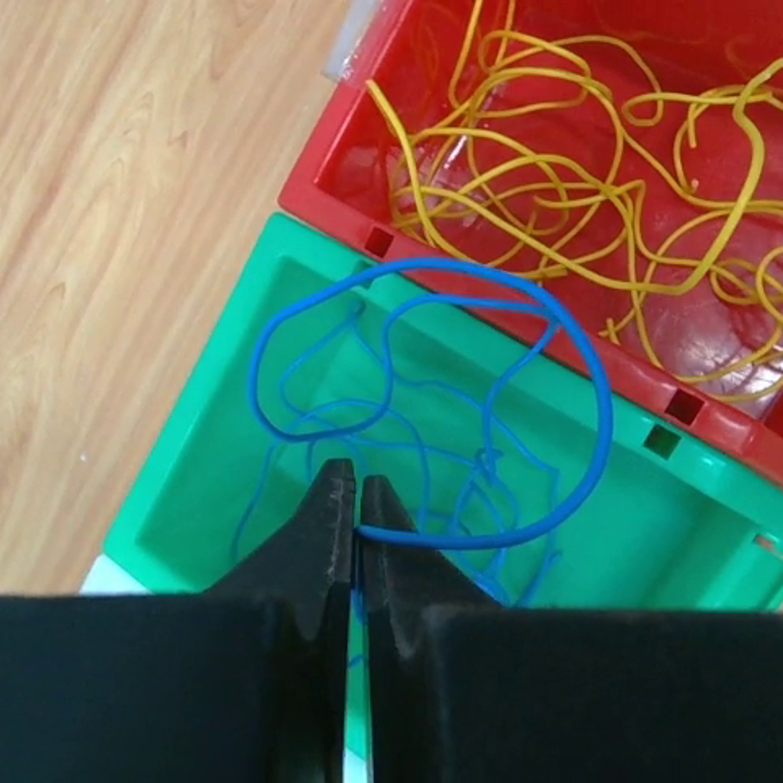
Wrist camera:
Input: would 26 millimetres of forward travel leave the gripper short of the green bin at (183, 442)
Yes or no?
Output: yes
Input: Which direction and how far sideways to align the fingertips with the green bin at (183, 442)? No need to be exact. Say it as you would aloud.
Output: left: fifty-four millimetres
